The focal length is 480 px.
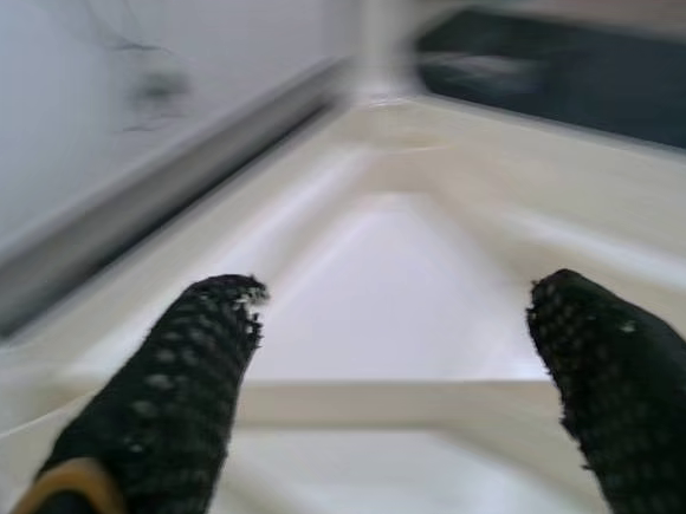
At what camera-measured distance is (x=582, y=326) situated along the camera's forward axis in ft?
0.264

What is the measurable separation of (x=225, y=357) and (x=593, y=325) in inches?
2.41

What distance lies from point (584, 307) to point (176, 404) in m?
0.067

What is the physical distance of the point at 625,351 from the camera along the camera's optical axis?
0.231ft

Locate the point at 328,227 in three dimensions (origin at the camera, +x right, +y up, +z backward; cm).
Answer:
(-0.9, 1.9, -30.2)

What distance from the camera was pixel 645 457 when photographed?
0.061 metres

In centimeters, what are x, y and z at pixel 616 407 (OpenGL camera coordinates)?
(4.0, -2.2, -6.8)

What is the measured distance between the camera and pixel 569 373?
8.1 centimetres

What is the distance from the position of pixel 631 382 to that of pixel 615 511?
1.9 centimetres

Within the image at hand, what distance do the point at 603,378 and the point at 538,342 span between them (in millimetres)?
22

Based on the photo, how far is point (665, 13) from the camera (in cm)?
83.0

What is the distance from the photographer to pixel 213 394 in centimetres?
7.3

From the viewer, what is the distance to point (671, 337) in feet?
0.224

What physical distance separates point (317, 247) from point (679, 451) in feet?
0.791

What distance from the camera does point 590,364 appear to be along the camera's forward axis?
2.99 inches

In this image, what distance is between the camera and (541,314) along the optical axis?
0.094 meters

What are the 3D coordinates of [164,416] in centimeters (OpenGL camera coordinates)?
(-2.3, -2.1, -6.3)

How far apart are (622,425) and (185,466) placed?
61 millimetres
